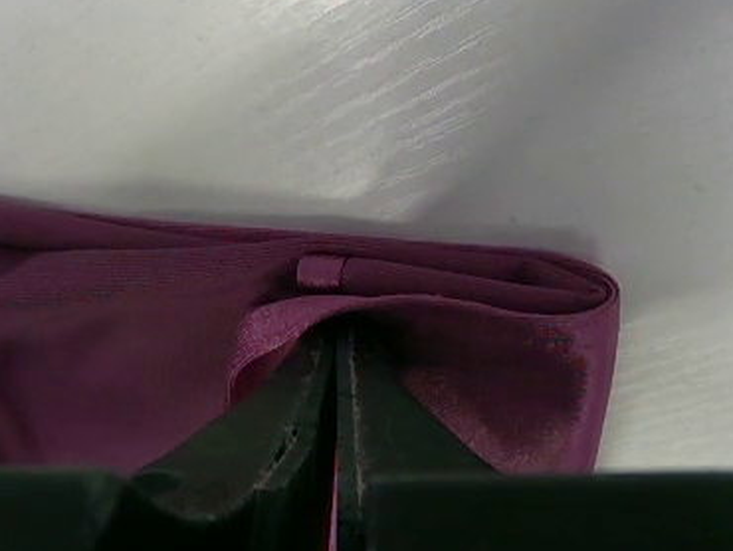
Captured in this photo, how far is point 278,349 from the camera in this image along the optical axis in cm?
14.6

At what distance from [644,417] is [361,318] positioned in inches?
2.26

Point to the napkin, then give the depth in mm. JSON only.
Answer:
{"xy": [105, 318], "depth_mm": 163}

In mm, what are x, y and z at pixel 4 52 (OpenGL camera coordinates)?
(-66, 41, -140)

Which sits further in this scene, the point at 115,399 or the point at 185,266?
the point at 115,399

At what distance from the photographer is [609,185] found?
123 mm

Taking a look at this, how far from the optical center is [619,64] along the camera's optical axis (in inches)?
4.38

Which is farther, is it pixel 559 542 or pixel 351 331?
pixel 351 331

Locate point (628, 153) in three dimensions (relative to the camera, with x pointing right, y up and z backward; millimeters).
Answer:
(40, 19, -119)

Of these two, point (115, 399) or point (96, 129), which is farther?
point (115, 399)

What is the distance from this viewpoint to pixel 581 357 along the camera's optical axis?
13.4cm

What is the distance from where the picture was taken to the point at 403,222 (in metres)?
0.138

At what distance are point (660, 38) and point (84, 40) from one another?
95 millimetres

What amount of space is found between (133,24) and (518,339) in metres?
0.084

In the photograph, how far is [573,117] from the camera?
0.387ft

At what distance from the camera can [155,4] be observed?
126 mm

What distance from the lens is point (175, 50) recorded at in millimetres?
130
